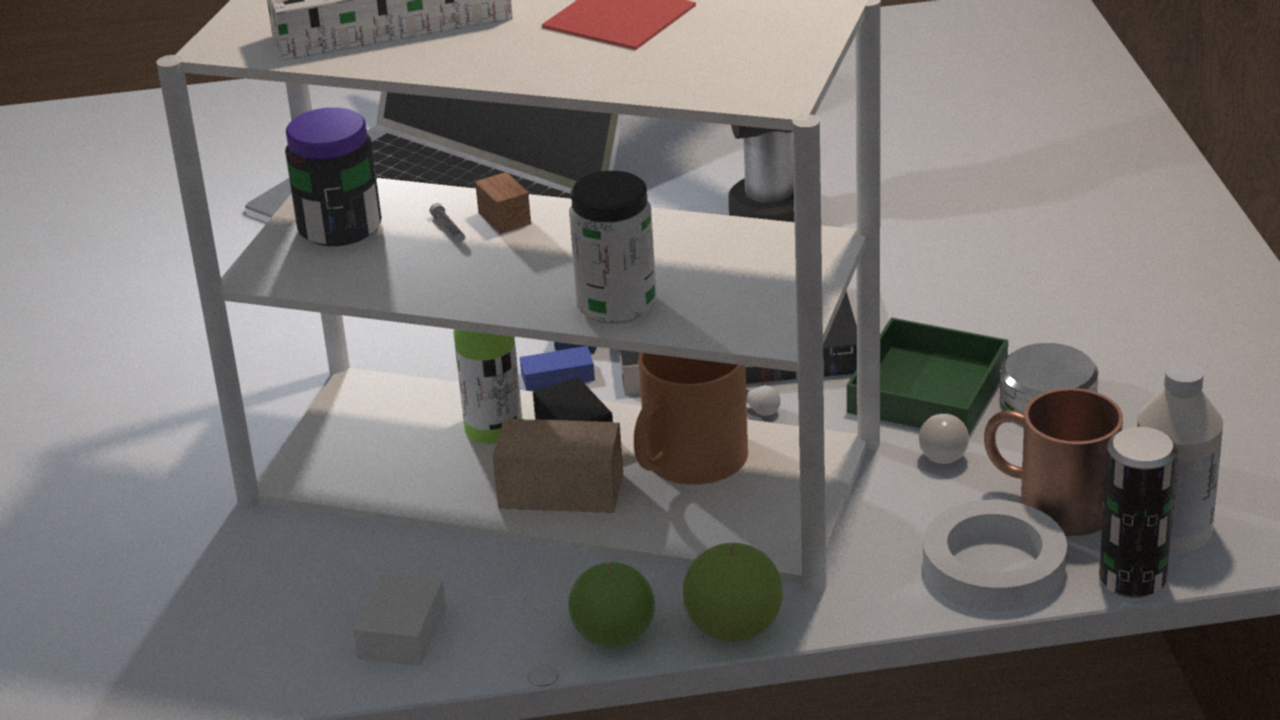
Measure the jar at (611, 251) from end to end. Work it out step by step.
Actual span ≈ 11.8 cm
Opposite edges: (607, 171), (616, 323)
Apparent span = √((616 − 607)² + (323 − 171)²) = 152 px
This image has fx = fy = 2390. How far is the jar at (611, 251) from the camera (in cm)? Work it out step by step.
Distance from the camera = focal length × actual span ÷ apparent span = 2390 × 11.8 ÷ 152 = 185.5 cm
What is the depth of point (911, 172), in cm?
247.7
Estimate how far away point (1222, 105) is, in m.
2.397
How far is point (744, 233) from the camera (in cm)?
197.0
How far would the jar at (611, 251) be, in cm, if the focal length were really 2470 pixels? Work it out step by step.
Distance from the camera = focal length × actual span ÷ apparent span = 2470 × 11.8 ÷ 152 = 191.8 cm
